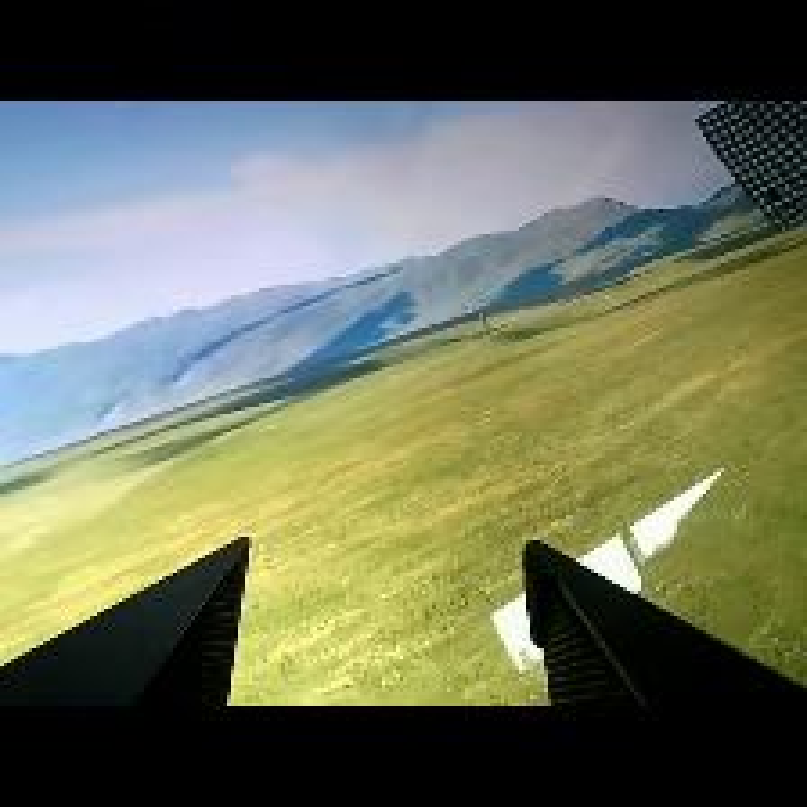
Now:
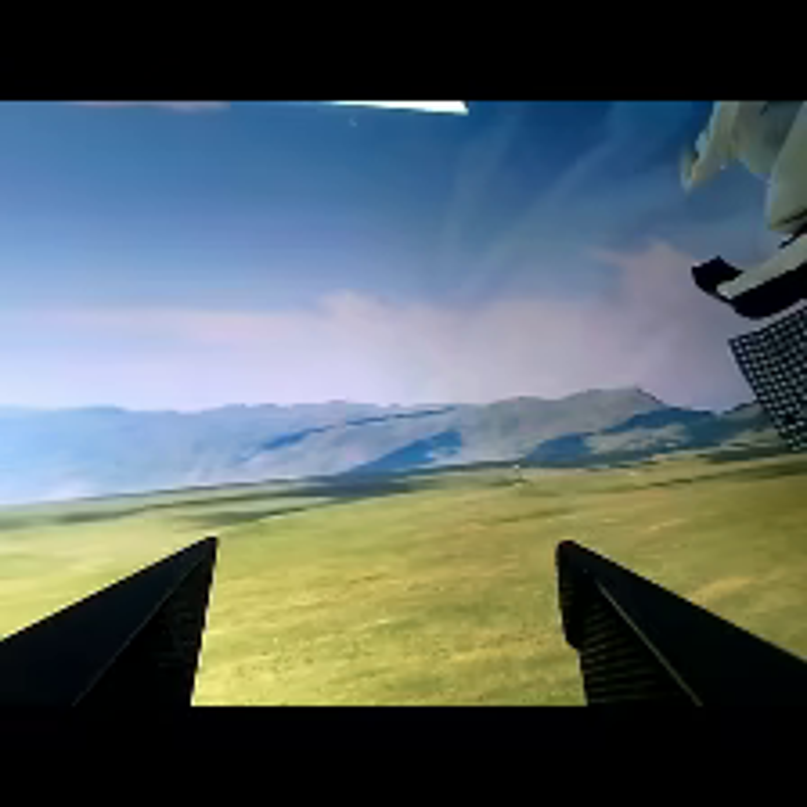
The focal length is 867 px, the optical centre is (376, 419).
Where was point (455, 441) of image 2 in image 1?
[410, 303]
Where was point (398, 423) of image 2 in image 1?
[341, 297]
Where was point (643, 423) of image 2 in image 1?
[614, 235]
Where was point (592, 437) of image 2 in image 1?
[561, 265]
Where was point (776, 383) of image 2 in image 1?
[754, 158]
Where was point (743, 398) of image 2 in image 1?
[722, 182]
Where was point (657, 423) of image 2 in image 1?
[630, 232]
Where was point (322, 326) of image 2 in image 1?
[232, 203]
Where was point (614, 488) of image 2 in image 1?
[594, 316]
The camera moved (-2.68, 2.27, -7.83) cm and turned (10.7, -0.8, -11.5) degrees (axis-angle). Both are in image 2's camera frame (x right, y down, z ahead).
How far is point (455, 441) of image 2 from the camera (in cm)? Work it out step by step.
In image 1: (410, 303)
Lens distortion: small
Corrected for the turn = (410, 303) rotated by (-10.7, 0.8, 11.5) degrees = (428, 475)
Parallax in y = 475 − 441 = 34 px
Pixels from centre = 475 − 419 = 56 px
Depth = (focal length × move down − pixels from centre × move ahead) ÷ parallax = (867 × 2.27 − 56 × (-7.83)) ÷ 34 = (1968.09 − (-438.48)) ÷ 34 = 2406.57 ÷ 34 = 70.8 cm
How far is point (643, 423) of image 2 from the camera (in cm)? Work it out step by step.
In image 1: (614, 235)
Lens distortion: small
Corrected for the turn = (614, 235) rotated by (-10.7, 0.8, 11.5) degrees = (638, 449)
Parallax in y = 449 − 423 = 26 px
Pixels from centre = 449 − 419 = 30 px
Depth = (focal length × move down − pixels from centre × move ahead) ÷ parallax = (867 × 2.27 − 30 × (-7.83)) ÷ 26 = (1968.09 − (-234.9)) ÷ 26 = 2202.99 ÷ 26 = 84.7 cm
